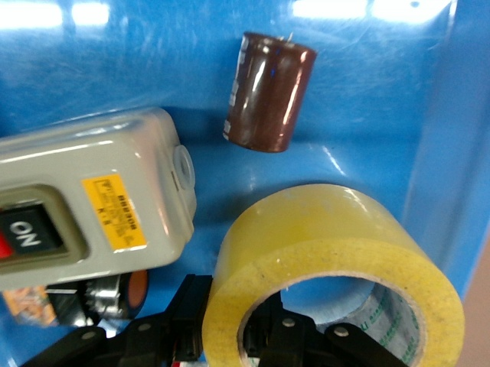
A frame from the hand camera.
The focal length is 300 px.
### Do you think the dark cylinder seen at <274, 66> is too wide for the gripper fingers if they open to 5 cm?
no

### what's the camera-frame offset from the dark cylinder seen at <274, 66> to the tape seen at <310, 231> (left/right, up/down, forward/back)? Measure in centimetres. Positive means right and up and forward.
(+1.4, -6.2, +0.5)

